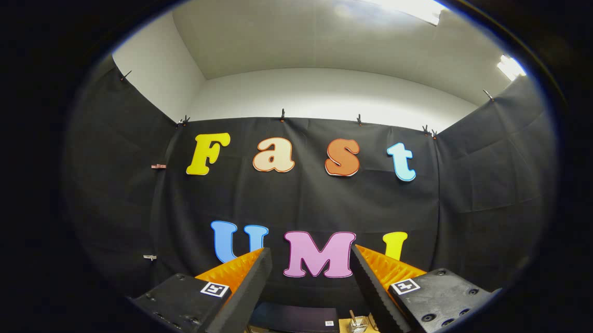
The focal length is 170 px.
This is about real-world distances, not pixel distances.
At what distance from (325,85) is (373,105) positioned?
0.602 metres

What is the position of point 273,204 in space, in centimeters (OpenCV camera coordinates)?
(-11.5, 20.9, 79.3)

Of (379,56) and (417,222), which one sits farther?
(379,56)

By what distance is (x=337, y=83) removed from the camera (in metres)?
1.686

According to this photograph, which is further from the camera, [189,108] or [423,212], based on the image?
[189,108]

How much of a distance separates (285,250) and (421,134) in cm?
115.8

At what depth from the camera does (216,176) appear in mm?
878

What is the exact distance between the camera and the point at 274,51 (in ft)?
5.263

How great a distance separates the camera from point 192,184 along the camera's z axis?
87.1 cm

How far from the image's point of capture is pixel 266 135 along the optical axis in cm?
96.3

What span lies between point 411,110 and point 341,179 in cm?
147.2

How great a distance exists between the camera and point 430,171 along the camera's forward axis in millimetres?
772

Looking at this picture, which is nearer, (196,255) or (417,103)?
(196,255)

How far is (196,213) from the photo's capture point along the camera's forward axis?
79.8 cm

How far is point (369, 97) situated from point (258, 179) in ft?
5.032

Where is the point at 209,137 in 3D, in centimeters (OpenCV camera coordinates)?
(-57.7, -21.9, 98.2)

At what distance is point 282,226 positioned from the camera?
29.23 inches

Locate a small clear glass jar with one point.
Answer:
[358,325]
